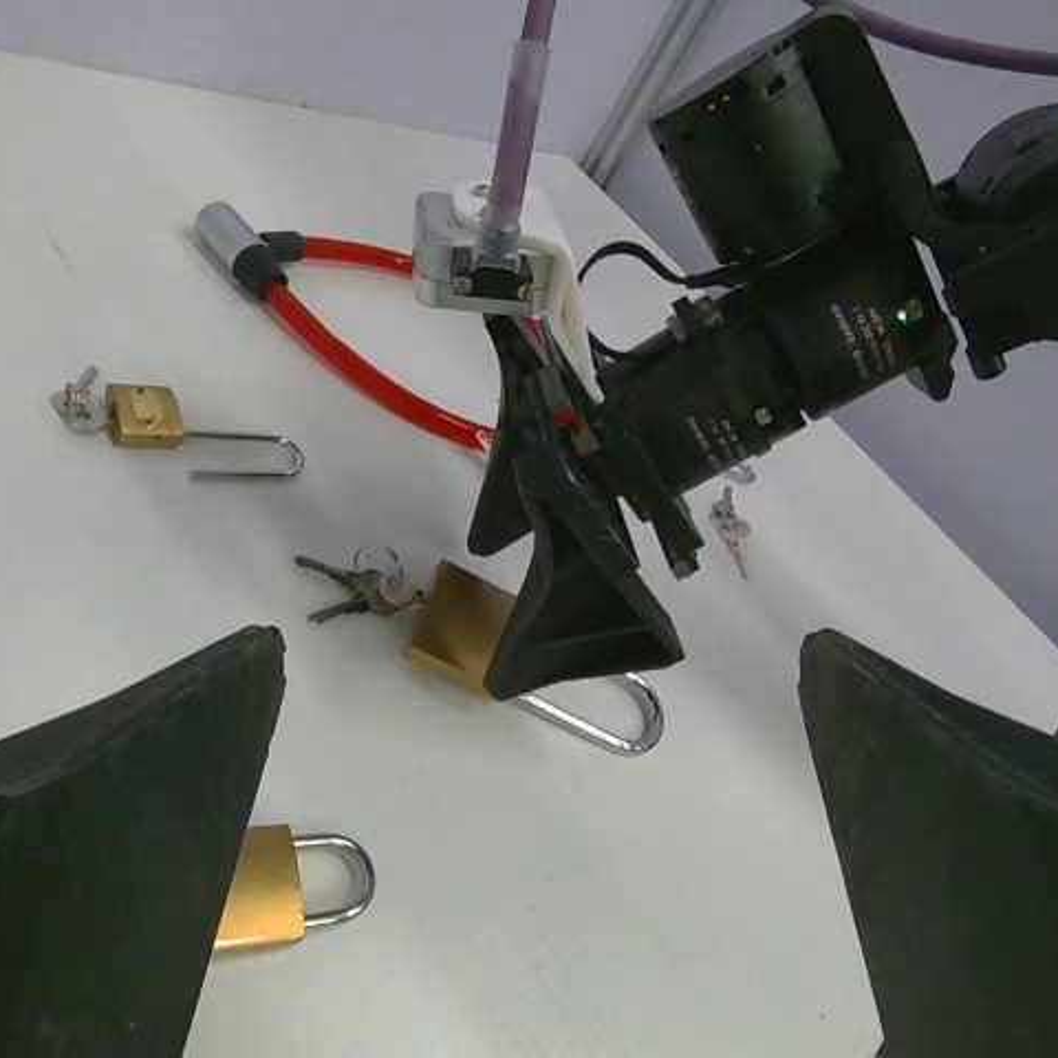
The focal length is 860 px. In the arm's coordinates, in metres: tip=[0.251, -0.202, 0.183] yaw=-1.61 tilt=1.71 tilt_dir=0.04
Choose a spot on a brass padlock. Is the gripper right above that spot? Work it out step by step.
Brass padlock: pixel (261, 915)
Where the gripper would land: (255, 997)
Error right in the picture ≈ -0.007 m
Error up in the picture ≈ 0.017 m
Picture right, in the arm's axes = (cos(yaw), sin(yaw)) = (cos(-1.61), sin(-1.61)) = (-0.039, -0.999)
Picture up, in the arm's axes = (-sin(yaw), cos(yaw)) = (0.999, -0.039)
Move = error right × picture right + error up × picture up = -0.007 × (-0.039, -0.999) + 0.017 × (0.999, -0.039) = (0.017, 0.006) m
Target = tip + move = (0.251, -0.202) + (0.017, 0.006) = (0.268, -0.196) m
Length of the move = √(0.017² + 0.006²) = 0.018 m
Lined up (within 0.02 m)? 0.018 < 0.02, so yes
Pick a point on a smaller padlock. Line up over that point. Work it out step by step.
Smaller padlock: pixel (144, 413)
Where the gripper would land: (255, 997)
Error right in the picture ≈ -0.108 m
Error up in the picture ≈ 0.208 m
Picture right, in the arm's axes = (cos(yaw), sin(yaw)) = (cos(-1.61), sin(-1.61)) = (-0.039, -0.999)
Picture up, in the arm's axes = (-sin(yaw), cos(yaw)) = (0.999, -0.039)
Move = error right × picture right + error up × picture up = -0.108 × (-0.039, -0.999) + 0.208 × (0.999, -0.039) = (0.212, 0.100) m
Target = tip + move = (0.251, -0.202) + (0.212, 0.100) = (0.463, -0.102) m
Length of the move = √(0.212² + 0.100²) = 0.234 m
Already lined up (within 0.02 m)? 0.234 ≥ 0.02, so no
